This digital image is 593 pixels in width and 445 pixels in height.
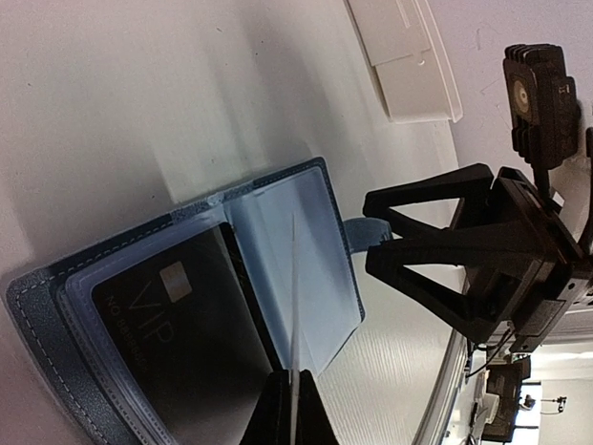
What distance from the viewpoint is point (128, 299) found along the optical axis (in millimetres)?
81

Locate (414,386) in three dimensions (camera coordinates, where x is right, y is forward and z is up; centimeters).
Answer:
(12.6, 30.2, -17.4)

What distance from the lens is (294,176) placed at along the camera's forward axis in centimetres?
15.0

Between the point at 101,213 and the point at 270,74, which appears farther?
the point at 270,74

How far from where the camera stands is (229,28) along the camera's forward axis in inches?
5.37

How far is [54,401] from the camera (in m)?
0.066

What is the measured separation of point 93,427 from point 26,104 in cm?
9.6

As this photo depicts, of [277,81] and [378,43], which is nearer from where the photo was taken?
[277,81]

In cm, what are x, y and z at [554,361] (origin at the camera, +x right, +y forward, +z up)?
(431.1, 391.9, -232.5)

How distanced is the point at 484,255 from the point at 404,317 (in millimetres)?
169

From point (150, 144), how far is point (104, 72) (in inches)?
1.23

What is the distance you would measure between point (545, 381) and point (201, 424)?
6306 millimetres

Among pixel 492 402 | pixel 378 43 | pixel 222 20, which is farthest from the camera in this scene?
pixel 492 402

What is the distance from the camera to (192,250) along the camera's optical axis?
0.331 ft

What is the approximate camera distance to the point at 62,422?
6.6 cm

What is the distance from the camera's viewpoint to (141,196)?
0.326ft

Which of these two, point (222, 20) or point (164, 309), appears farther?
point (222, 20)

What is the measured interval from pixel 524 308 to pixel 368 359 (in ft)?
0.387

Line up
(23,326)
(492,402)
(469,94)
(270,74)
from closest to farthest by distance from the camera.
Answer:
(23,326)
(270,74)
(469,94)
(492,402)

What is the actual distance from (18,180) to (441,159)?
0.512m

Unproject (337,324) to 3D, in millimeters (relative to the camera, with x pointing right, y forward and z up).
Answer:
(22, 167, -54)

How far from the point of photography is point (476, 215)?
0.175m

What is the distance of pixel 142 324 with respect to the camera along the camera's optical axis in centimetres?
8.4
